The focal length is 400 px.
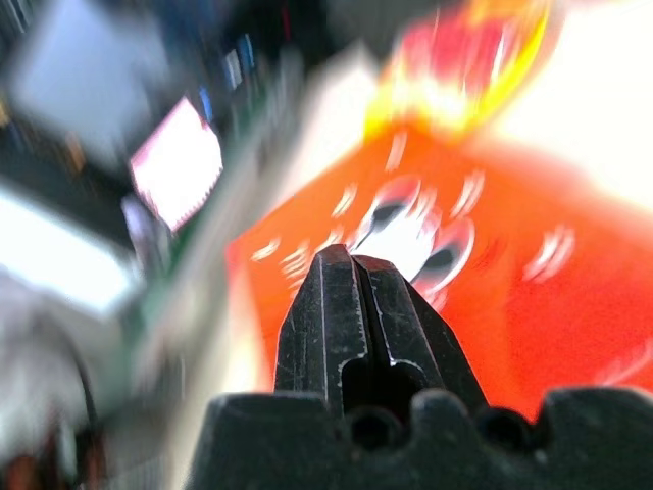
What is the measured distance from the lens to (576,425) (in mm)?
47

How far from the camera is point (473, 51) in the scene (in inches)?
11.64

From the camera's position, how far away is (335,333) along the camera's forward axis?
64 mm

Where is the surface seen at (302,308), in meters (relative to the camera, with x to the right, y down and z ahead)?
(-0.003, 0.012, 0.074)

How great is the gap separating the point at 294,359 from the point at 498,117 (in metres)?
0.265

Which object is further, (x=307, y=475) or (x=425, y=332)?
(x=425, y=332)

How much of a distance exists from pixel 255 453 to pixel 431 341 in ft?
0.112

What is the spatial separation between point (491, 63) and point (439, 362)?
29.0cm

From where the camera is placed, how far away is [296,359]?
0.065 m

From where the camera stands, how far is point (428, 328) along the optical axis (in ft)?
0.222

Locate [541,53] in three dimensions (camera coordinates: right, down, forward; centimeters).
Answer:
(15.6, -13.5, 28.3)

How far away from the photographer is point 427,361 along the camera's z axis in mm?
61

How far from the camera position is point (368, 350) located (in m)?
0.062

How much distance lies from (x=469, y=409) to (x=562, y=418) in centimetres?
1.2

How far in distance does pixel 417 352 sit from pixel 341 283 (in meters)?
0.019

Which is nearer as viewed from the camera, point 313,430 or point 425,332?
point 313,430

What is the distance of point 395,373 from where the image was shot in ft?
0.203

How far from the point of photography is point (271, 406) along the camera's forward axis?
48 mm

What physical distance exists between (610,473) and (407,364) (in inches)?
1.04

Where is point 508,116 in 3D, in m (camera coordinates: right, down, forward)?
(0.126, -0.086, 0.270)
